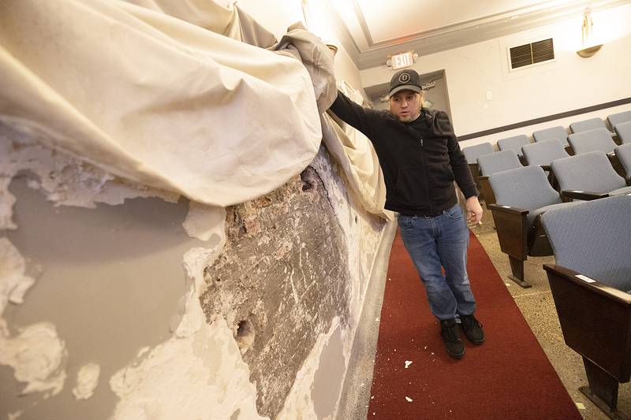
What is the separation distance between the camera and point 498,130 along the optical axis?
6008 mm

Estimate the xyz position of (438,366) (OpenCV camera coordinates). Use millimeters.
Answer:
(719, 920, 1750)

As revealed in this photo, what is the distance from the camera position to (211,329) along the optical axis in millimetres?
756

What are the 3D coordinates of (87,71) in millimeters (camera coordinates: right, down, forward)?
(-355, -216, 465)

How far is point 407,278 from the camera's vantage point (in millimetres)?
2869

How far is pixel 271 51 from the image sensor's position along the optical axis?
1.08 m

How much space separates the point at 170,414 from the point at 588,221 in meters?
1.89

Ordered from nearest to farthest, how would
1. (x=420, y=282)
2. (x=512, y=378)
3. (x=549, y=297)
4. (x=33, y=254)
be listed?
(x=33, y=254) → (x=512, y=378) → (x=549, y=297) → (x=420, y=282)

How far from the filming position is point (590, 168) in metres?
2.76

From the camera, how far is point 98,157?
45 centimetres

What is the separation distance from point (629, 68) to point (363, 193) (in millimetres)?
6868

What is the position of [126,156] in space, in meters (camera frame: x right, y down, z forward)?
(-0.29, -0.08, 0.46)

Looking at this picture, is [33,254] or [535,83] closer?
[33,254]

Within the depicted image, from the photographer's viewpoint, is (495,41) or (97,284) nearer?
(97,284)

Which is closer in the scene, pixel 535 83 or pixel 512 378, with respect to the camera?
pixel 512 378

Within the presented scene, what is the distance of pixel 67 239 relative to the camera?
0.50 meters

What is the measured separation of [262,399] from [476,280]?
7.53 feet

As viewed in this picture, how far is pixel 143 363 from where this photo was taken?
580 millimetres

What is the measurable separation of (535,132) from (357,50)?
12.1 feet

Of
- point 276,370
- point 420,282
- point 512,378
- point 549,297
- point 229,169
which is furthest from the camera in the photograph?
point 420,282

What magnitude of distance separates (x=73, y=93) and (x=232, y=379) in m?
0.73

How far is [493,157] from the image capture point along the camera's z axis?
12.9ft

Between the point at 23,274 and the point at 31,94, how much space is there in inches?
10.1
